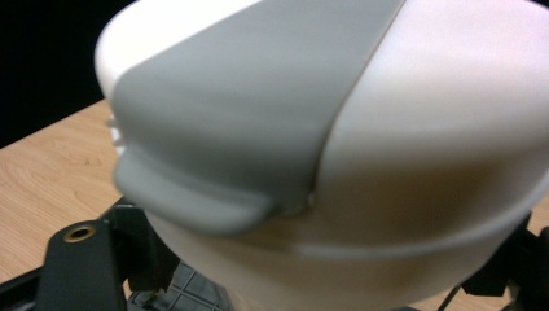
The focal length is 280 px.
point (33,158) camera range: 39 cm
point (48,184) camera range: 35 cm
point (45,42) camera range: 73 cm
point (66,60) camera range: 77 cm
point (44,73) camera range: 74 cm
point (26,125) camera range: 75 cm
